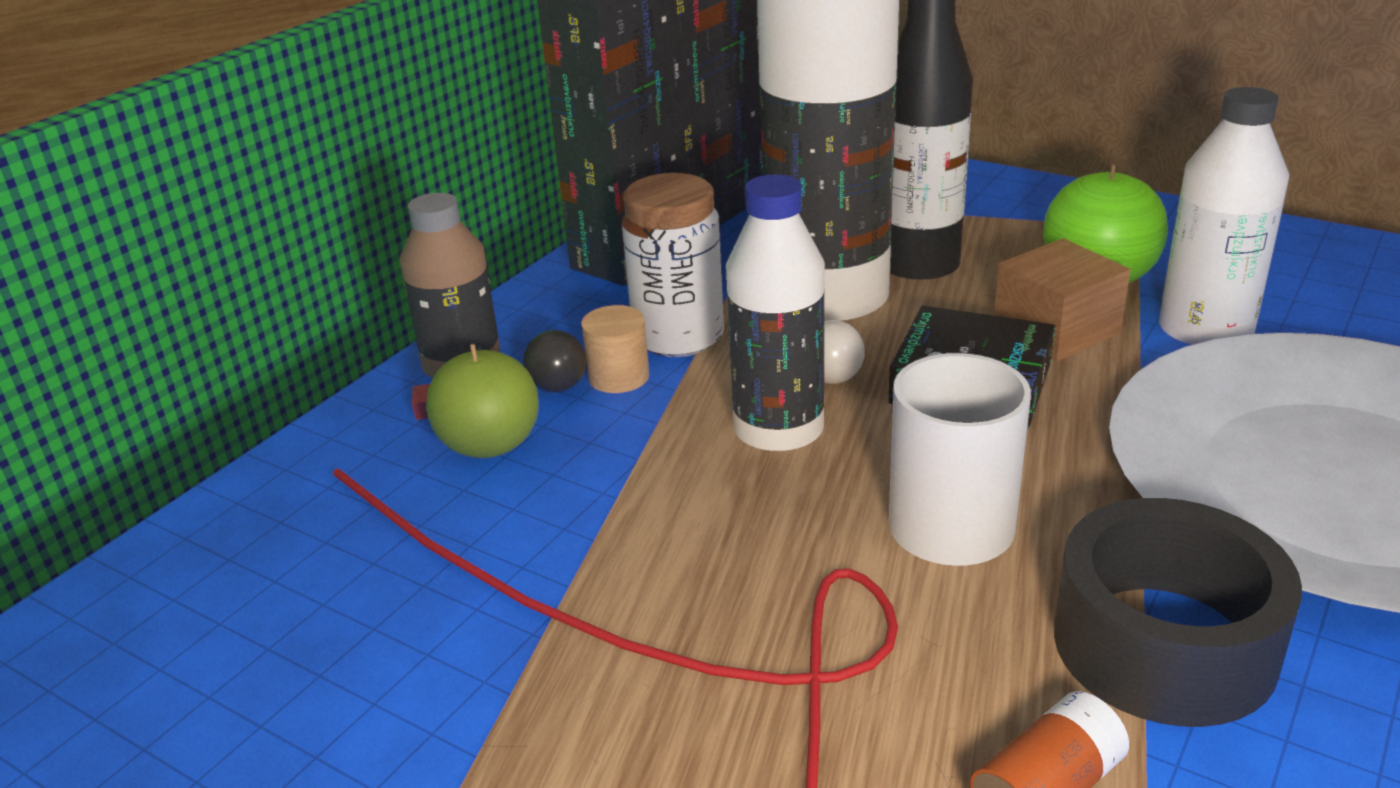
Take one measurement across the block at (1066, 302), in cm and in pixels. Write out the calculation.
Real size ≈ 8.8 cm
Endpoints: (998, 271), (1120, 327)
Apparent size = √((1120 − 998)² + (327 − 271)²) = 134 px
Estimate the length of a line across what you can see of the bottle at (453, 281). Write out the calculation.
Real size ≈ 5.1 cm
Endpoints: (406, 290), (487, 275)
Apparent size = √((487 − 406)² + (290 − 275)²) = 82 px
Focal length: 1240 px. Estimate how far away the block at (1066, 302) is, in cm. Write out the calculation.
Depth = focal length × real size ÷ apparent size = 1240 × 8.8 ÷ 134 = 81.4 cm
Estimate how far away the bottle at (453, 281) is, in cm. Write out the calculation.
Depth = focal length × real size ÷ apparent size = 1240 × 5.1 ÷ 82 = 77.1 cm
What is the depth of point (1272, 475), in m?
0.677
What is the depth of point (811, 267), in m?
0.673
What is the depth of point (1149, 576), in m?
0.607
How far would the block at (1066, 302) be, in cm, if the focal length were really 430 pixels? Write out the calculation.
Depth = focal length × real size ÷ apparent size = 430 × 8.8 ÷ 134 = 28.2 cm
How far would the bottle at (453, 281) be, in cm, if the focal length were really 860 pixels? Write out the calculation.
Depth = focal length × real size ÷ apparent size = 860 × 5.1 ÷ 82 = 53.5 cm
